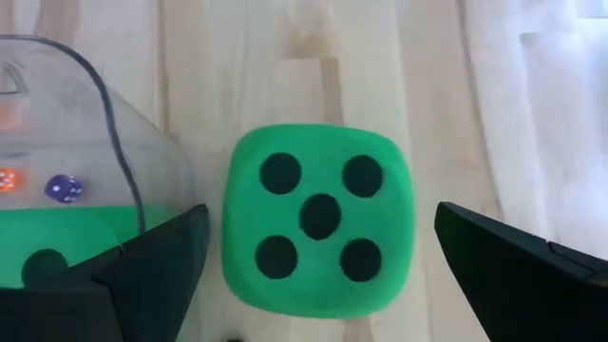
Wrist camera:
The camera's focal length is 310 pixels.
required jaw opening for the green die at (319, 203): 7.6cm
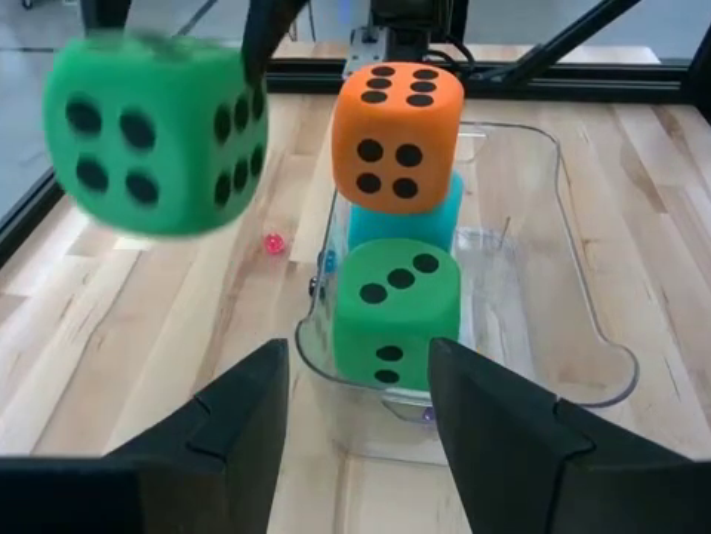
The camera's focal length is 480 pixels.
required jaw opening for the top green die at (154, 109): 9.5cm
